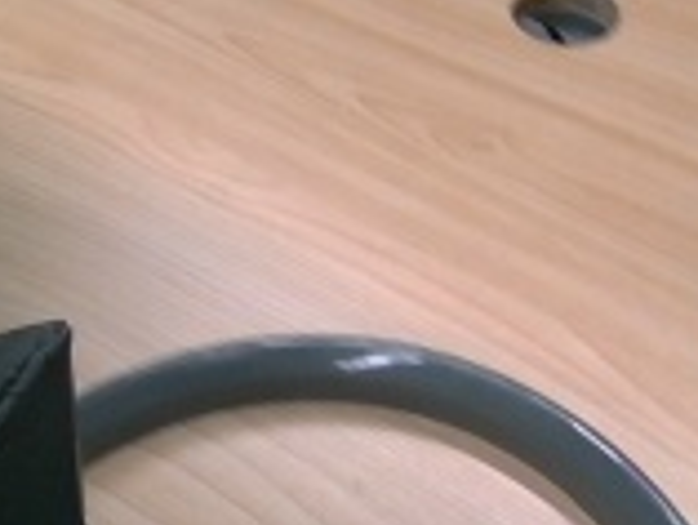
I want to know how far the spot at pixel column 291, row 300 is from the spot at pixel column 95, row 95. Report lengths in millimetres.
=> 149
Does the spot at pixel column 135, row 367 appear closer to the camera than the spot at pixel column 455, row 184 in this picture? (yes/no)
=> Yes
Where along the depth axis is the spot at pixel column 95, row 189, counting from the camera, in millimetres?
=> 397
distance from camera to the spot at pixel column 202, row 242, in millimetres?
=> 376
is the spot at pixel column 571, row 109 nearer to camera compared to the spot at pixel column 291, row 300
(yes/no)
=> No
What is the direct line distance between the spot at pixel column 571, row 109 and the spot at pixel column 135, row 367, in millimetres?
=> 216
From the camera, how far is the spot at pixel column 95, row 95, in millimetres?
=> 434
